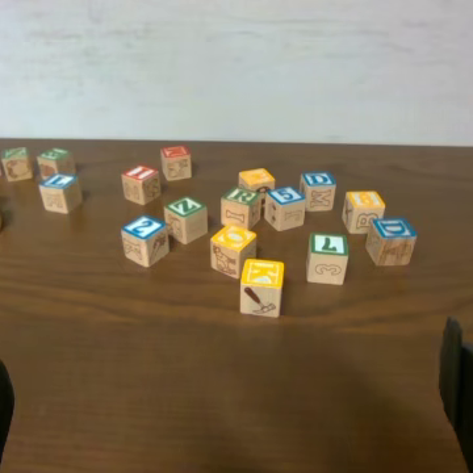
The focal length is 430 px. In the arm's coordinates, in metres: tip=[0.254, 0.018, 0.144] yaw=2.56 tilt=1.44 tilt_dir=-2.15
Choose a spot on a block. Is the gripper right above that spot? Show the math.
Block: at (263, 276)
Spot straight below the gripper: below the picture
Error right in the picture ≈ 0.031 m
Error up in the picture ≈ 0.190 m
Picture right, in the arm's axes = (cos(yaw), sin(yaw)) = (cos(2.56), sin(2.56)) = (-0.836, 0.549)
Picture up, in the arm's axes = (-sin(yaw), cos(yaw)) = (-0.549, -0.836)
Move = error right · picture right + error up · picture up = 0.031 · (-0.836, 0.549) + 0.190 · (-0.549, -0.836) = (-0.130, -0.142) m
New position = tip + move = (0.254, 0.018) + (-0.130, -0.142) = (0.124, -0.124) m
Distance to move = √((-0.130)² + (-0.142)²) = 0.193 m
Lined up (within 0.02 m)? 0.193 ≥ 0.02, so no
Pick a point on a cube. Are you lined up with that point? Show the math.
Cube: at (187, 216)
Spot straight below the gripper: below the picture
Error right in the picture ≈ -0.032 m
Error up in the picture ≈ 0.276 m
Picture right, in the arm's axes = (cos(yaw), sin(yaw)) = (cos(2.56), sin(2.56)) = (-0.836, 0.549)
Picture up, in the arm's axes = (-sin(yaw), cos(yaw)) = (-0.549, -0.836)
Move = error right · picture right + error up · picture up = -0.032 · (-0.836, 0.549) + 0.276 · (-0.549, -0.836) = (-0.125, -0.248) m
New position = tip + move = (0.254, 0.018) + (-0.125, -0.248) = (0.129, -0.230) m
Distance to move = √((-0.125)² + (-0.248)²) = 0.278 m
Lined up (within 0.02 m)? 0.278 ≥ 0.02, so no
